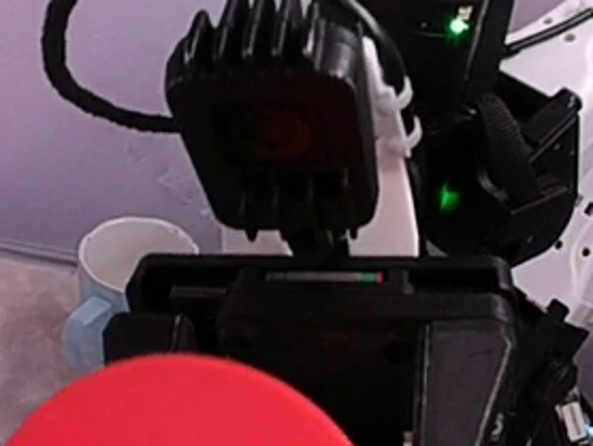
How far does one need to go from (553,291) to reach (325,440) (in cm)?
38.0

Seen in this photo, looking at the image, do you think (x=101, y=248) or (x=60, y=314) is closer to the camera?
(x=101, y=248)

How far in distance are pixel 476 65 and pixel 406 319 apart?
0.11 metres

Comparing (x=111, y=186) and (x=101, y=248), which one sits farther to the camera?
(x=111, y=186)

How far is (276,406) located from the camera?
8.6 cm

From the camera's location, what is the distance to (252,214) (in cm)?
15.8

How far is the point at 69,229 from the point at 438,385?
0.62m

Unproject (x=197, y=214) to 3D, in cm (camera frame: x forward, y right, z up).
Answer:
(70.3, -9.3, 0.8)

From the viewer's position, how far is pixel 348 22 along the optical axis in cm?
15.1

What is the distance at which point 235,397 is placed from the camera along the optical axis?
8.7 cm

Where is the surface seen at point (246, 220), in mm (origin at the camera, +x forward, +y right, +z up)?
(160, -11, 0)

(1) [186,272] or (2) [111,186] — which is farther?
(2) [111,186]

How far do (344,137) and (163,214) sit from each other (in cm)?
58.5

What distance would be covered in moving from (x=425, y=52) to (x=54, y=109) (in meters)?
0.50

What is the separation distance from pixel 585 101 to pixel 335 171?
196mm

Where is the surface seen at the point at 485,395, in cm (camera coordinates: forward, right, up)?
(15.3, 3.9, -3.7)

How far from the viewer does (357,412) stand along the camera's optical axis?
18.8cm

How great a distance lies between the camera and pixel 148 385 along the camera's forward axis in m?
0.09

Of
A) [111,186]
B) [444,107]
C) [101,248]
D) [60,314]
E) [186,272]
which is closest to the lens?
[186,272]

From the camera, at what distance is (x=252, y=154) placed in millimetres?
142

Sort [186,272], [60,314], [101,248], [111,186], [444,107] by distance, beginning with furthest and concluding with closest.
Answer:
1. [111,186]
2. [60,314]
3. [101,248]
4. [444,107]
5. [186,272]

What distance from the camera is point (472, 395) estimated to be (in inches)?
6.02

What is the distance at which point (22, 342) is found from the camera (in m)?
0.56
